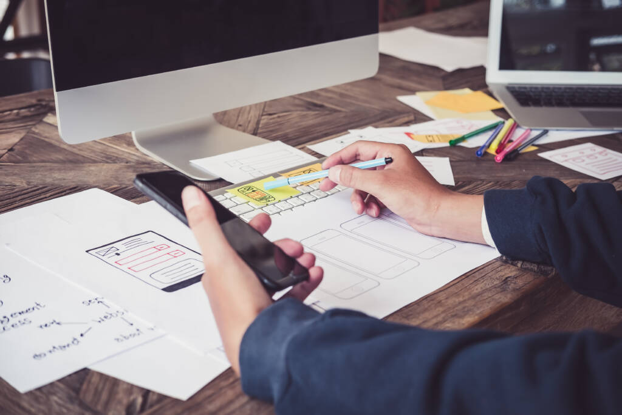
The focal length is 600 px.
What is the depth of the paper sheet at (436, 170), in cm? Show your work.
Edges: (416, 156), (454, 185)
Physical size across the line of sight: about 7.7 cm
Apparent size = sqrt((454 - 416)^2 + (185 - 156)^2) = 48 px
Distance = focal length * physical size / apparent size = 600 * 7.7 / 48 = 96.2 cm
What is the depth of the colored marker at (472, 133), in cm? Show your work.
Edges: (448, 144), (504, 122)
Physical size across the line of sight: about 10.8 cm
Apparent size = sqrt((504 - 448)^2 + (144 - 122)^2) = 60 px
Distance = focal length * physical size / apparent size = 600 * 10.8 / 60 = 108.0 cm
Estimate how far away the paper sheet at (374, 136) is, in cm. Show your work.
Edges: (307, 147), (417, 142)
Physical size across the line of sight: about 19.4 cm
Apparent size = sqrt((417 - 307)^2 + (147 - 142)^2) = 110 px
Distance = focal length * physical size / apparent size = 600 * 19.4 / 110 = 105.8 cm
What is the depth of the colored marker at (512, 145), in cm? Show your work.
Edges: (495, 161), (531, 130)
Physical size across the line of sight: about 8.2 cm
Apparent size = sqrt((531 - 495)^2 + (161 - 130)^2) = 48 px
Distance = focal length * physical size / apparent size = 600 * 8.2 / 48 = 102.5 cm
